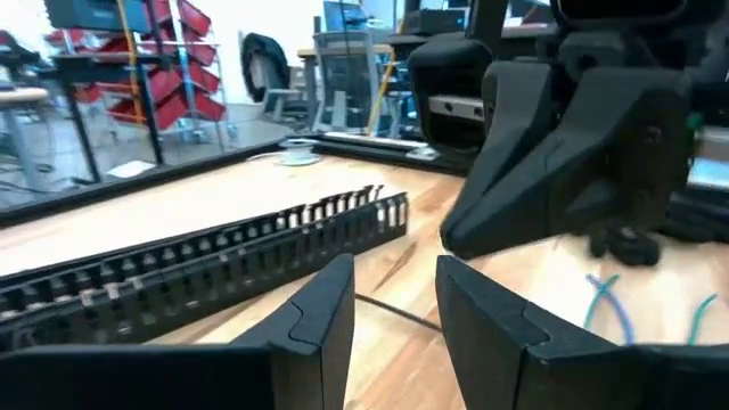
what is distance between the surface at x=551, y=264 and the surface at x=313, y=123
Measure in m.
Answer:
2.691 m
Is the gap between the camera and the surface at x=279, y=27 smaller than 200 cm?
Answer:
no
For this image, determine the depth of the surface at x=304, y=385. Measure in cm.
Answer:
4.9 cm
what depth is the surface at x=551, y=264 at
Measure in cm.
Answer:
33.3 cm
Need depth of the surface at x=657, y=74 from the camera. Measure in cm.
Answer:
12.1 cm
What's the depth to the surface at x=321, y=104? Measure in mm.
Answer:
2732 mm
